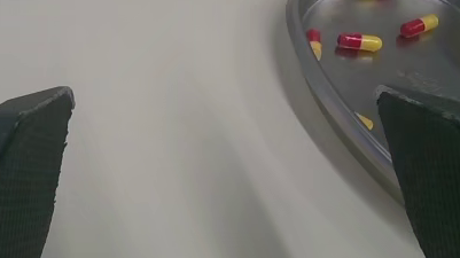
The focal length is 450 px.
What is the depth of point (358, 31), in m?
0.232
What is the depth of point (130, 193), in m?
0.166
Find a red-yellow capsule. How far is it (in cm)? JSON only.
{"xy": [353, 41], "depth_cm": 22.0}
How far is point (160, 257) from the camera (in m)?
0.149
